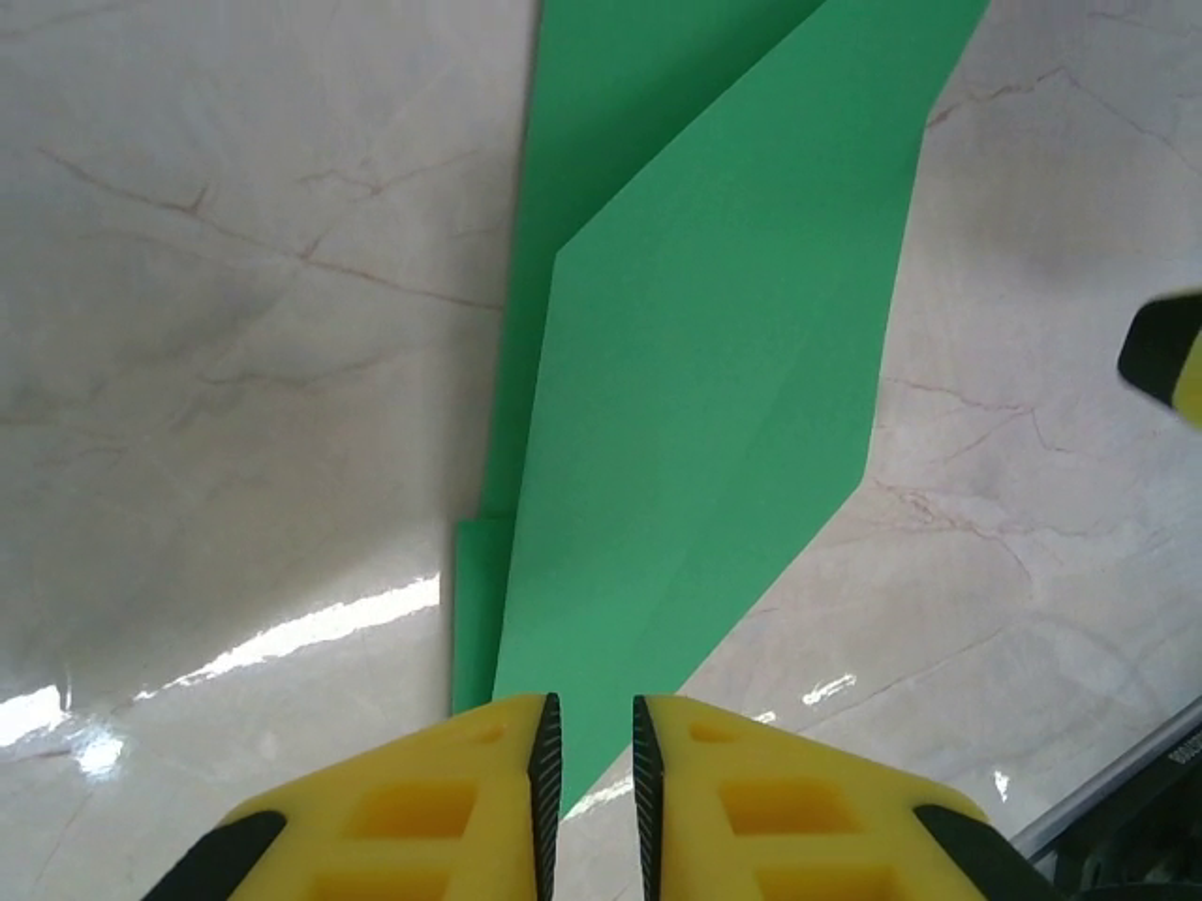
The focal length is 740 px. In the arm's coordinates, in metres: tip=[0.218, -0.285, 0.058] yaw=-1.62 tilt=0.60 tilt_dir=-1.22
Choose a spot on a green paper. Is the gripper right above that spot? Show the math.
Green paper: at (720, 310)
Going straight down, the gripper lands at: (465, 611)
Error right in the picture ≈ 0.040 m
Error up in the picture ≈ 0.050 m
Picture right, in the arm's axes = (cos(yaw), sin(yaw)) = (cos(-1.62), sin(-1.62)) = (-0.049, -0.999)
Picture up, in the arm's axes = (-sin(yaw), cos(yaw)) = (0.999, -0.049)
Move = error right * picture right + error up * picture up = 0.040 * (-0.049, -0.999) + 0.050 * (0.999, -0.049) = (0.048, -0.042) m
New position = tip + move = (0.218, -0.285) + (0.048, -0.042) = (0.266, -0.327) m
Distance to move = sqrt(0.048^2 + (-0.042)^2) = 0.064 m
Lined up (within 0.02 m)? 0.064 >= 0.02, so no
